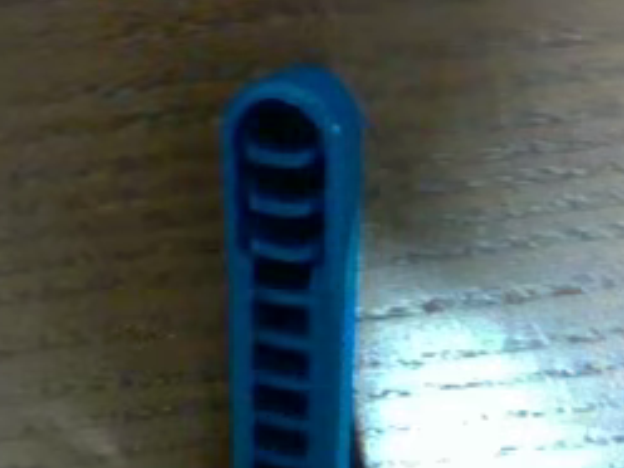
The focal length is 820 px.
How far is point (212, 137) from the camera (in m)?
0.077
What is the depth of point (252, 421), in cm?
8.0
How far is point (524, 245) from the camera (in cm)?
8.2
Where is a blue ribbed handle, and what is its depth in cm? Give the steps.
Pixel: (290, 132)
Edges: (232, 390), (351, 390)
Apparent size = 351 - 232 = 119 px
Actual size ≈ 1.1 cm
Depth = focal length · actual size / apparent size = 820 · 1.1 / 119 = 7.6 cm
